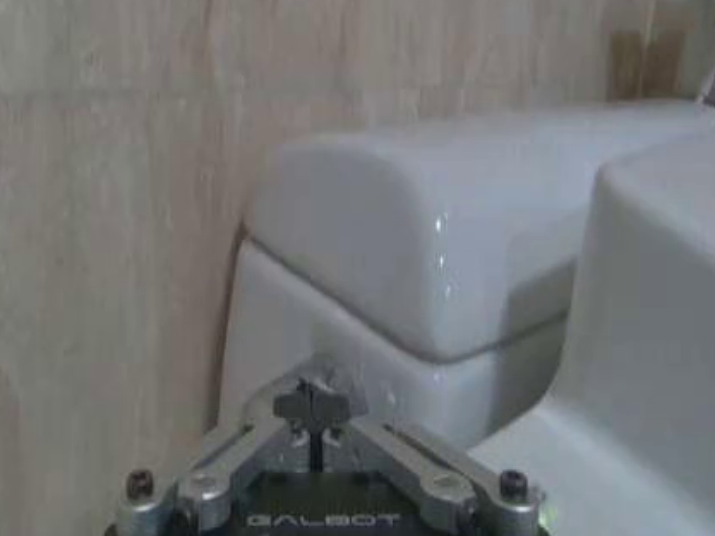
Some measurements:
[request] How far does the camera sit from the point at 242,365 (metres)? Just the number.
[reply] 0.333
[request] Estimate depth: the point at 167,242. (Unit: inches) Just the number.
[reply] 12.7
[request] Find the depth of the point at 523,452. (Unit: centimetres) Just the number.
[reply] 21.2
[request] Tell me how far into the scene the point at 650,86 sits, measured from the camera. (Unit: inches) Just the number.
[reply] 32.2
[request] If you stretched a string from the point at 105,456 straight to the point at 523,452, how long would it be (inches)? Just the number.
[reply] 9.3
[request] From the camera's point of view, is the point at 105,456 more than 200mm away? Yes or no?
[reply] Yes
